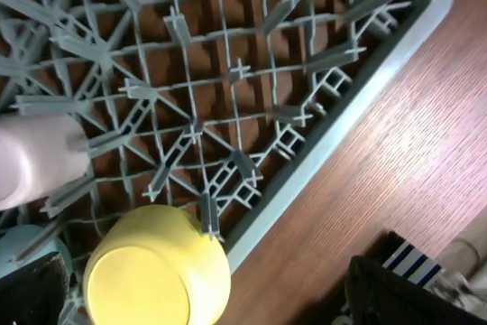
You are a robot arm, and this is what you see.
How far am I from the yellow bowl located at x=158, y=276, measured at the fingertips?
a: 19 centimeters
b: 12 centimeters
b
